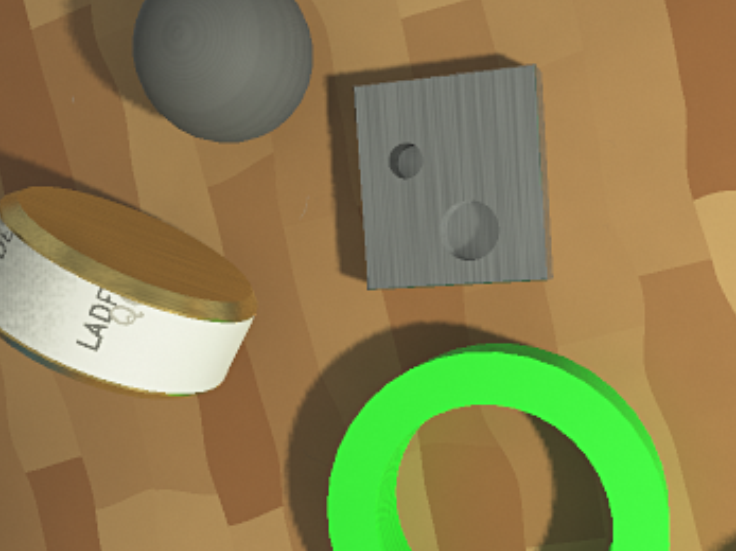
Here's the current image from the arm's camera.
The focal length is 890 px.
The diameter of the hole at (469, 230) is 0.02 m.
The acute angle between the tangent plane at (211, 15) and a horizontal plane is 22 deg.
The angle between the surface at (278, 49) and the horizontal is 63 deg.
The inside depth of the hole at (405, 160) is 0.01 m.
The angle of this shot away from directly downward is 19 deg.
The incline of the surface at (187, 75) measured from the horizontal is 24 deg.
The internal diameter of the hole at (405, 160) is 0.01 m.
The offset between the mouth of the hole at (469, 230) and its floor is 0.01 m.
